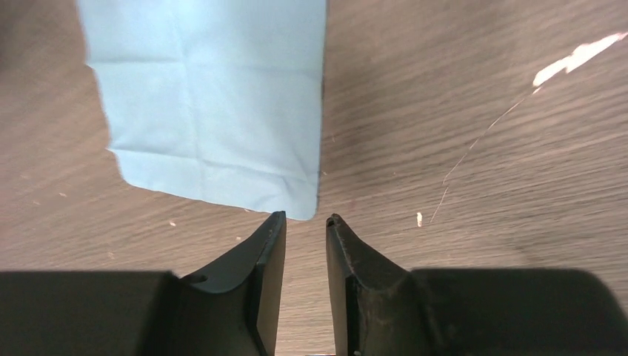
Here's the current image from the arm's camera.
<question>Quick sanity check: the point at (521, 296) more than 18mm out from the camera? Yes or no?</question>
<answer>Yes.</answer>
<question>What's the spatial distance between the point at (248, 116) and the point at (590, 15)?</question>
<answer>144mm.</answer>
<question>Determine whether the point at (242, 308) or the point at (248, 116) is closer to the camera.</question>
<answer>The point at (242, 308).</answer>
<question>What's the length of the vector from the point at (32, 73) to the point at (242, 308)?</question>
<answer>226mm.</answer>
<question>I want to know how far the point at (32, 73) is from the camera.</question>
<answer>195mm.</answer>
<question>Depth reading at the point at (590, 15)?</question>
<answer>112mm.</answer>
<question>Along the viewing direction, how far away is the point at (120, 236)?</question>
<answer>238mm.</answer>
